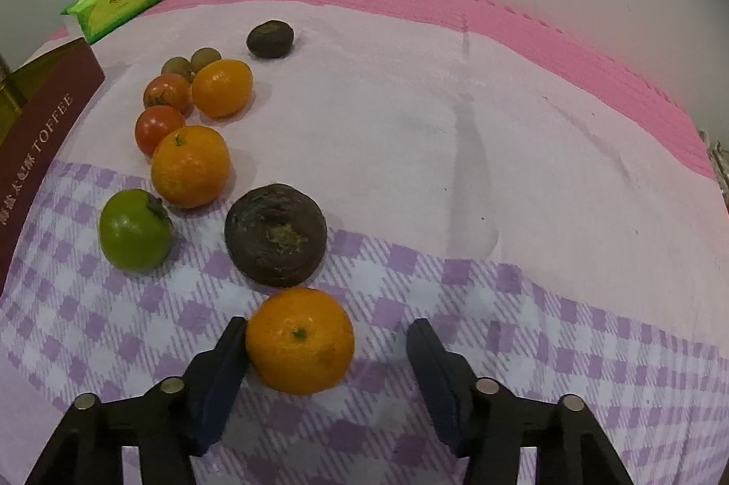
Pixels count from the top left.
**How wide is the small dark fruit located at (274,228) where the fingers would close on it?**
Best guess: 4.1 centimeters.

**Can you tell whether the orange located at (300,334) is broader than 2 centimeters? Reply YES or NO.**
YES

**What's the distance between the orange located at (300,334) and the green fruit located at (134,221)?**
Roughly 8.1 centimeters.

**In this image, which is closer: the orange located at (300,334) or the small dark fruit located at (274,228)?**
It looks like the orange is nearer.

